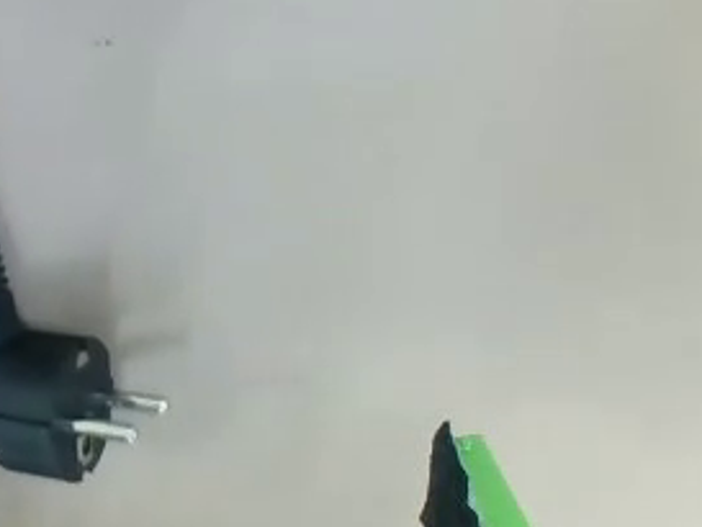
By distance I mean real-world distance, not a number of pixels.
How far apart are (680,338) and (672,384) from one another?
1.5cm

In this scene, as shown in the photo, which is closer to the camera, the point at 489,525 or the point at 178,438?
the point at 489,525

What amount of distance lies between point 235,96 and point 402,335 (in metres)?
0.077

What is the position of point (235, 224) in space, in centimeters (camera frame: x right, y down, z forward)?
(-2.9, -1.0, 23.3)

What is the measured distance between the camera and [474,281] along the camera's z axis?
0.804ft

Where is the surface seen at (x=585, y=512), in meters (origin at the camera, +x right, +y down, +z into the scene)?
(0.074, 0.076, 0.276)

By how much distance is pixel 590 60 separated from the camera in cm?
22.9

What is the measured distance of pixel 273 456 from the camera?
256 millimetres

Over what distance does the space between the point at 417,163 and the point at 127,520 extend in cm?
13.1

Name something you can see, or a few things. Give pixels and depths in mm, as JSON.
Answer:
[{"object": "table", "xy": [600, 142], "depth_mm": 237}, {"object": "round plug", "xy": [34, 394], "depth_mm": 212}]

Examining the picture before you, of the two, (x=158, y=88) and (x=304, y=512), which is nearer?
(x=158, y=88)

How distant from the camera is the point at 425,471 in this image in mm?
263

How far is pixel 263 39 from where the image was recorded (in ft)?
0.715

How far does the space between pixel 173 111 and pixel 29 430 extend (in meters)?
0.085

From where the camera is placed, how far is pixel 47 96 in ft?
0.709

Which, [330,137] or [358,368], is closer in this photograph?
[330,137]

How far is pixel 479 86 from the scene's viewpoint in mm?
228

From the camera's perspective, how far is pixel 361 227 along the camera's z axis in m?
0.237
